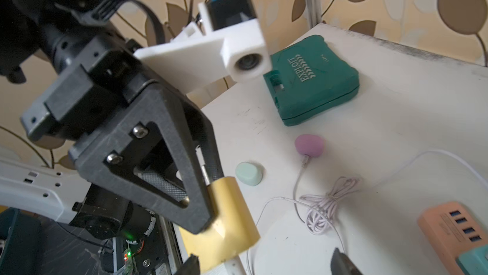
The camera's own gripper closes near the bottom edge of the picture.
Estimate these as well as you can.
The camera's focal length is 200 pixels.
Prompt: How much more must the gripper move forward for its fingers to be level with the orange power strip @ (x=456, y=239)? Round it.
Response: 11 centimetres

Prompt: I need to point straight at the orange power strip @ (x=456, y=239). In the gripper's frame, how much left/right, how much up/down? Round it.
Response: 24 centimetres to the right, 11 centimetres down

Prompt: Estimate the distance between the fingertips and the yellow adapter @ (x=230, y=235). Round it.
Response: 3 centimetres

